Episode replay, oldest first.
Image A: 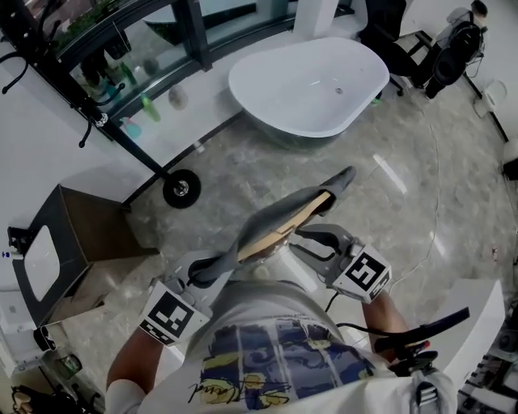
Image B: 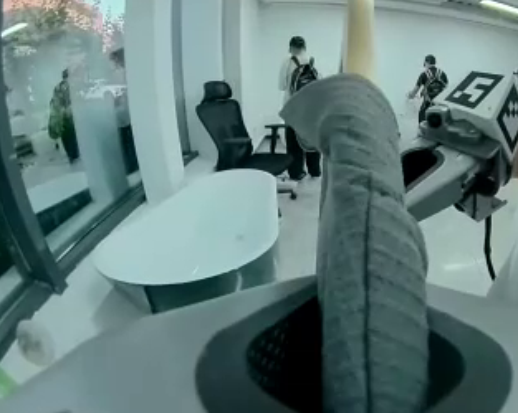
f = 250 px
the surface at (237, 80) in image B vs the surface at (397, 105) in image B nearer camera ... the surface at (237, 80) in image B
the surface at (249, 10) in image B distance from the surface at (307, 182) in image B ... 2.6 m
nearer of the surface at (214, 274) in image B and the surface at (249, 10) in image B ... the surface at (214, 274) in image B
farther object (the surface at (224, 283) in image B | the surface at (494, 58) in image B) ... the surface at (494, 58) in image B
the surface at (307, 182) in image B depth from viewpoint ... 2.8 m
